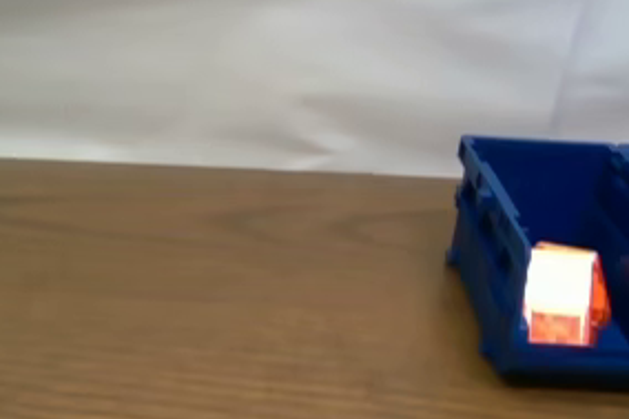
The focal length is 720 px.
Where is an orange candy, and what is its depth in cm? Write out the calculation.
Pixel: (561, 293)
Opposite edges: (564, 343), (571, 246)
Size in pixels = √((571 − 564)² + (343 − 246)²) = 97 px
Actual size ≈ 5.3 cm
Depth = focal length × actual size / size in pixels = 720 × 5.3 / 97 = 39.3 cm
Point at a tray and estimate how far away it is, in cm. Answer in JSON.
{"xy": [477, 269], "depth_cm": 42.4}
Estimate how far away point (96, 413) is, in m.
0.360
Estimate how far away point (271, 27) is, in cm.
55.0
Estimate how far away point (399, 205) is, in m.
0.563
